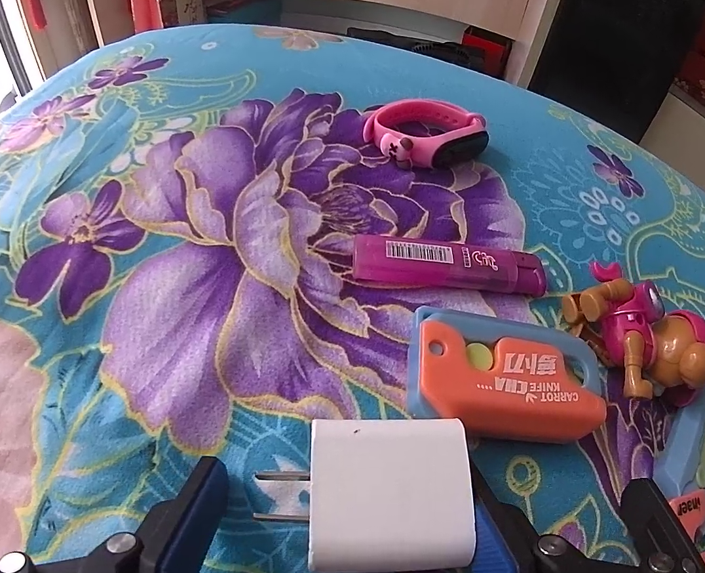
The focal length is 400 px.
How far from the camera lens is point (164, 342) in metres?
0.131

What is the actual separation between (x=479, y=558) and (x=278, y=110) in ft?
0.773

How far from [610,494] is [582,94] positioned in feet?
3.879

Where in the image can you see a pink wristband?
(424, 132)

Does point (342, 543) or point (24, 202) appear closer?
point (342, 543)

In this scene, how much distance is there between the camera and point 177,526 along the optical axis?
68 mm

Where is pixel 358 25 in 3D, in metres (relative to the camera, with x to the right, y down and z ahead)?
(0.034, -1.021, 1.322)

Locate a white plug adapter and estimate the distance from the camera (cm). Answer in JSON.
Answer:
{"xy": [392, 495], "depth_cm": 9.0}

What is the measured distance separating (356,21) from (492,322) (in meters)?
1.579

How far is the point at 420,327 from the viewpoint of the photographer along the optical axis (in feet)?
0.412

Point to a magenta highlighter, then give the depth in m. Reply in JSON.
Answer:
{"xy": [447, 266], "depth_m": 0.153}

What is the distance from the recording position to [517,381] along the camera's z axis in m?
0.116

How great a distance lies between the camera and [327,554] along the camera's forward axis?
8.1 cm

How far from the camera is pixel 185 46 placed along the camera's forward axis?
282 mm

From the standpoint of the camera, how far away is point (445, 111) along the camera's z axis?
0.698 feet

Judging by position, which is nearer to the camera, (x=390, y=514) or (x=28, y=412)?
(x=390, y=514)

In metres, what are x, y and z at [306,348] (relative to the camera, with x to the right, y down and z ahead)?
(-0.016, 0.021, 0.136)

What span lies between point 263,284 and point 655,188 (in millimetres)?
273

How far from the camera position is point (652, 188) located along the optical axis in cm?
22.4
